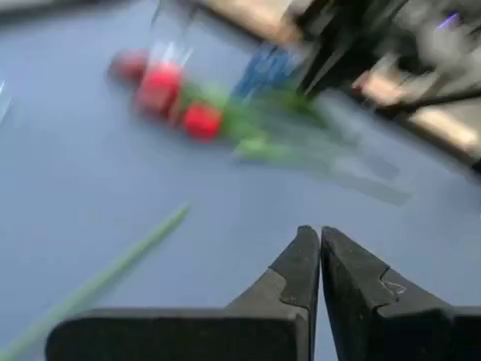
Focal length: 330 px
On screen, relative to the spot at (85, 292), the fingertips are higher.
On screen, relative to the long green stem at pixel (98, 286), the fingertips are higher.
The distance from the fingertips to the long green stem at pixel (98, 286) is 21.9 cm.
